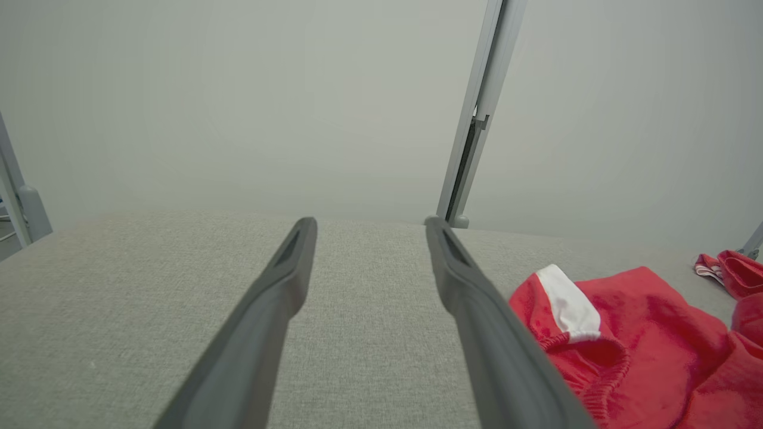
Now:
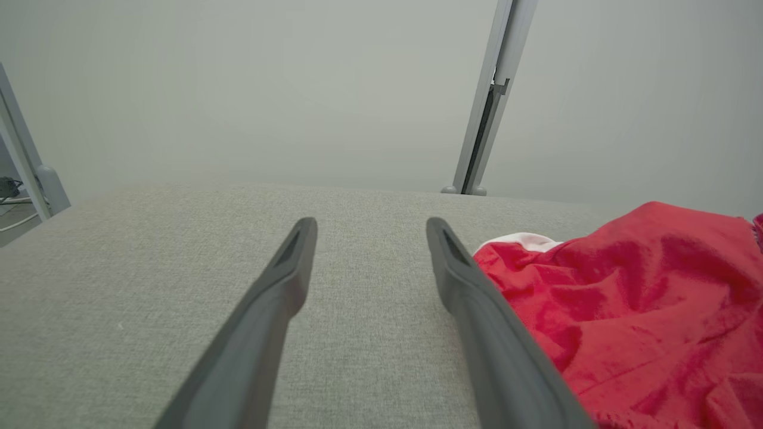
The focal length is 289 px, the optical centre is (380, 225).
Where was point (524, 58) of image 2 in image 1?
[503, 97]
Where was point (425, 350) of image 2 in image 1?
[392, 392]
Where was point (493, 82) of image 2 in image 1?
[474, 117]
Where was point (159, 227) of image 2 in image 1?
[138, 259]
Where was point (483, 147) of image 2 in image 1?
[465, 178]
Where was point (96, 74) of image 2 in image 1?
[87, 98]
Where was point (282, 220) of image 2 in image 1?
[262, 254]
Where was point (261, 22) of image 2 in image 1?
[253, 57]
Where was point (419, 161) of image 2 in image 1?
[403, 190]
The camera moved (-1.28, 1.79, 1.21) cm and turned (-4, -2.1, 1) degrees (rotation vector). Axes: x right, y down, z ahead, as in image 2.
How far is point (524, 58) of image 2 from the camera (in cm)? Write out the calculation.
In image 1: (503, 97)
Lens distortion: small
With the camera's turn undone = (503, 97) rotated by (4, 2.1, -1) degrees = (518, 67)
Disparity in y = 67 - 58 = 9 px, too small to triangulate
Estimated depth ≈ 62.3 cm
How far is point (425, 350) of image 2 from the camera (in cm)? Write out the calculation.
In image 1: (392, 392)
Lens distortion: small
With the camera's turn undone = (392, 392) rotated by (4, 2.1, -1) degrees = (405, 366)
Disparity in x = 405 - 425 = -20 px
Pixels from centre = 405 - 380 = 25 px
Depth = (focal length × move right - pixels from centre × move ahead) / disparity = (289 × (-1.28) - 25 × 1.21) / (-20) = (-369.92 - 30.25) / (-20) = -400.17 / (-20) = 20.0 cm
